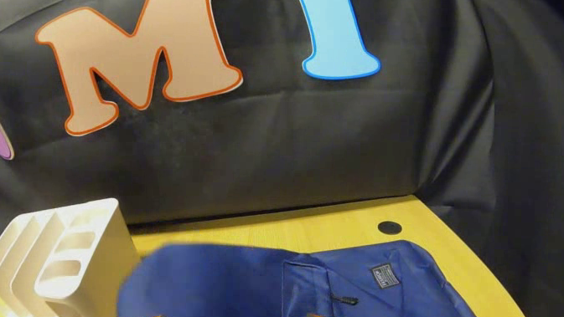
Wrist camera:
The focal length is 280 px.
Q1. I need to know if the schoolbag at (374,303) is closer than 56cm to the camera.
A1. yes

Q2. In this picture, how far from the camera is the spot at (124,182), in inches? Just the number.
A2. 21.2

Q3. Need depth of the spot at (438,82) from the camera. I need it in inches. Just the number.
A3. 22.7

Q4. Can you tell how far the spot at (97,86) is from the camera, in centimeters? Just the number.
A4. 43.7

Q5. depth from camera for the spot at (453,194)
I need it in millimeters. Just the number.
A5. 670

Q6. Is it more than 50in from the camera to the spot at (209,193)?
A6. no

